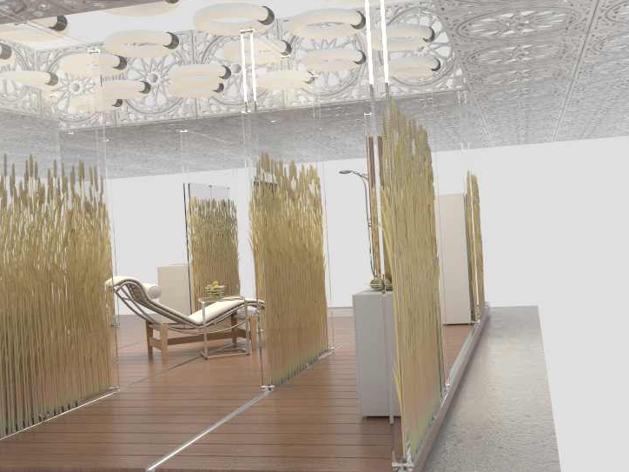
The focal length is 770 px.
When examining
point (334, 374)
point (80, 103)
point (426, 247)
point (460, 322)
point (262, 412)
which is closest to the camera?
point (426, 247)

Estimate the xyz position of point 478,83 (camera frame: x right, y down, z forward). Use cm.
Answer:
(195, -182, 910)

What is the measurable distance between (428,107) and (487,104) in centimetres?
617

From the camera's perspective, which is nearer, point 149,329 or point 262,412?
point 262,412

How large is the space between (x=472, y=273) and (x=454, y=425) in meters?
4.09

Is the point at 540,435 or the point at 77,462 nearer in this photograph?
the point at 77,462

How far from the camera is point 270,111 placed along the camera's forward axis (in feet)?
19.0

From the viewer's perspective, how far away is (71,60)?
5.52 metres

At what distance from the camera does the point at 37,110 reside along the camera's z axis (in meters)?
5.10

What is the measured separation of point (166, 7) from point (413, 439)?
425 cm

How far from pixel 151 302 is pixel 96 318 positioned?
67.4 inches

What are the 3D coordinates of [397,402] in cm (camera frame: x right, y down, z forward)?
(39, 78, 361)

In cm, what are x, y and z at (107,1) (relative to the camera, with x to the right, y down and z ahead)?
(-143, -162, 535)

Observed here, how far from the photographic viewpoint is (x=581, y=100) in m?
10.8

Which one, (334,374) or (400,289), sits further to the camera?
(334,374)

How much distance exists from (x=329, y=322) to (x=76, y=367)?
98.4 inches

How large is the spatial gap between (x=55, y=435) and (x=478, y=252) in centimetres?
564

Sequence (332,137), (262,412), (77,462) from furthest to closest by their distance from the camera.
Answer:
(332,137)
(262,412)
(77,462)

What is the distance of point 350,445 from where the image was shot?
157 inches

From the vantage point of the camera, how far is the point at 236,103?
1045cm

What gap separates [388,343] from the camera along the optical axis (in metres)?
3.48

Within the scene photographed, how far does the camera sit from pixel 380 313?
4488 mm

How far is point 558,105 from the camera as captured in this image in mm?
11202
